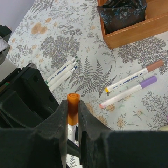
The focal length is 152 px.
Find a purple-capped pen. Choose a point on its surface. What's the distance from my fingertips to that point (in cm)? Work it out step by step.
Where the fingertips would meet: pixel (73, 103), depth ≈ 14.9 cm
Purple-capped pen: pixel (131, 90), depth ≈ 29.5 cm
Ahead = object depth - fingertip depth = 29.5 - 14.9 = 14.6 cm
Right of the fingertips ≈ 11.2 cm
Down from the fingertips ≈ -0.8 cm
Straight-line distance = sqrt(ahead^2 + right^2 + down^2) = sqrt(14.6^2 + 11.2^2 + (-0.8)^2) = 18.4 cm
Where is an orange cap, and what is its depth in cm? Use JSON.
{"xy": [72, 104], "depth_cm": 14.1}
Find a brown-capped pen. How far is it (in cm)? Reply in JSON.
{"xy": [134, 76], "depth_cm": 30.1}
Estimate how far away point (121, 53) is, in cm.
34.1
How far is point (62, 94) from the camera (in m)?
0.389
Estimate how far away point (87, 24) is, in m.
0.419
